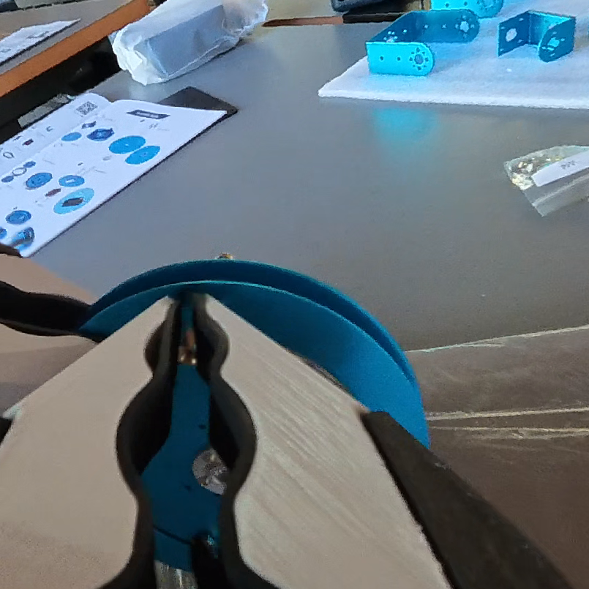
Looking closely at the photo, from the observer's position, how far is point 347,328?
0.516 ft

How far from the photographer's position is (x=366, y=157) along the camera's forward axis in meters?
0.436

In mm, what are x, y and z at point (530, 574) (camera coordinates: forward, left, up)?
(72, -27, -34)

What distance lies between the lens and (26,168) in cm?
60.3

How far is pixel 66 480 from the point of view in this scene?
0.248ft

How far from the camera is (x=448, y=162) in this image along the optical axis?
40.4cm

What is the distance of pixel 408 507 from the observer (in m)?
0.080

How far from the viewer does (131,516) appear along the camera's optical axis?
71 millimetres

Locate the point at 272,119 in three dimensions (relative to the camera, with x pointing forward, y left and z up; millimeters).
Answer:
(537, 26, 148)

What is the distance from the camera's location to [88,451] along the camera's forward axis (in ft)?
0.266

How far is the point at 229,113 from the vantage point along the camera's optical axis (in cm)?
57.1
